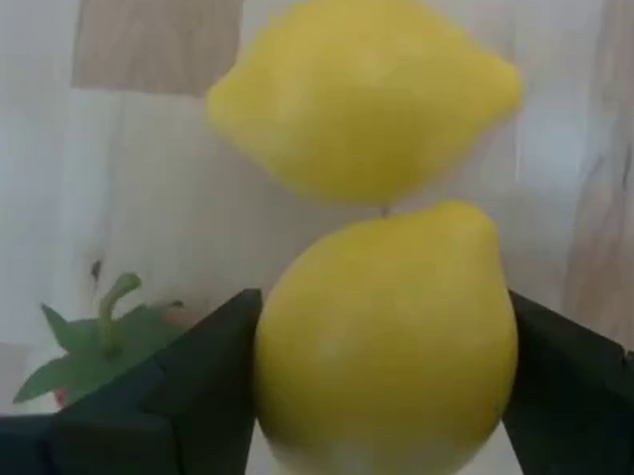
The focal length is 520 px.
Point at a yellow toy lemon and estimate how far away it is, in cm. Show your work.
Position in the image: (361, 95)
Edge pixels: (274, 20), (447, 168)
Span in the image = sqrt((447 - 274)**2 + (168 - 20)**2) = 228 px
Real span ~ 4.4 cm
Distance from the camera = focal length * real span / span in the image = 520 * 4.4 / 228 = 10.0 cm
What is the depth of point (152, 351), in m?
0.118
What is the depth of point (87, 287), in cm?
14.3
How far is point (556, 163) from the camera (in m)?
0.125
